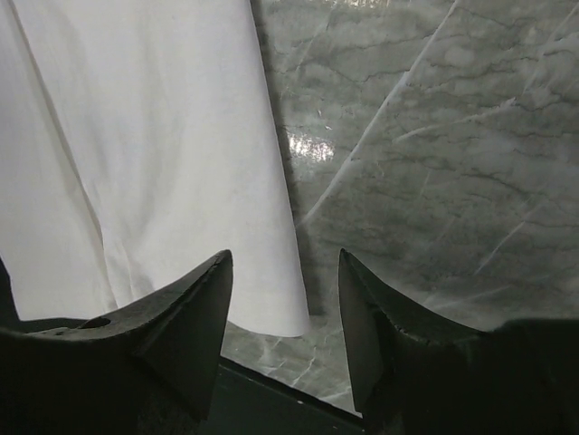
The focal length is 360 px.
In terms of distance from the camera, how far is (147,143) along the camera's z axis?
197 mm

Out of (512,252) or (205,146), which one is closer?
(512,252)

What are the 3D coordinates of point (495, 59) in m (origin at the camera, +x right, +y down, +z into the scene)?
(0.073, -0.058, 0.130)

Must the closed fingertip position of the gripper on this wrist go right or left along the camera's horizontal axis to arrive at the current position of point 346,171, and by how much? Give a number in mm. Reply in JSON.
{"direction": "right", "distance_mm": 28}

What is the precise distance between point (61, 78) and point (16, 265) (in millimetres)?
172

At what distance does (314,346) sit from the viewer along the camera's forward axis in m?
0.211

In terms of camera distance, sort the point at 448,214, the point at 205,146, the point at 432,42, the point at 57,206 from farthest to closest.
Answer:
1. the point at 57,206
2. the point at 205,146
3. the point at 448,214
4. the point at 432,42

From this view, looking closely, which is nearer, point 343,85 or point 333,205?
point 343,85

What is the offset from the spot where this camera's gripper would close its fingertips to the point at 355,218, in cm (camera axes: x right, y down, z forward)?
(3.4, -1.7, 2.3)

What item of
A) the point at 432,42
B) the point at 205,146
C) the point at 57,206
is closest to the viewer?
the point at 432,42

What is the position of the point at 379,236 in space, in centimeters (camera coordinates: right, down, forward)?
(4.0, 1.0, 17.1)

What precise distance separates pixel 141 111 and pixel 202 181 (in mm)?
50

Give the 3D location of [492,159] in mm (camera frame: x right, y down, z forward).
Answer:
(79, -23, 142)

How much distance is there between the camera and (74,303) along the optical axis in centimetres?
27.5

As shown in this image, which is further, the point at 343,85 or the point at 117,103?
the point at 117,103

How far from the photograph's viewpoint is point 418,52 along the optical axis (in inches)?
5.43

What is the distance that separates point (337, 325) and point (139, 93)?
16.5cm

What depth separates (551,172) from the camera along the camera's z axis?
137mm

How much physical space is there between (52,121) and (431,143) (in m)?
0.221

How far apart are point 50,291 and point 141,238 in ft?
0.396

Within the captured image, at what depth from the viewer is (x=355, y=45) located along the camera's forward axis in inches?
5.70

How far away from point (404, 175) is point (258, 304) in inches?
4.31

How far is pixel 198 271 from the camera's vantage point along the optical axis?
11.7cm

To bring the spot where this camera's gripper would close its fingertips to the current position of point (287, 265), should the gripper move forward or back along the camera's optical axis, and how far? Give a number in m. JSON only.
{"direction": "forward", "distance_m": 0.043}

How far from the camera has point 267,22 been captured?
153mm

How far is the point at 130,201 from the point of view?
0.217 metres

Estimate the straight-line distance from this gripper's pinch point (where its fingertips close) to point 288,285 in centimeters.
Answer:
5.0
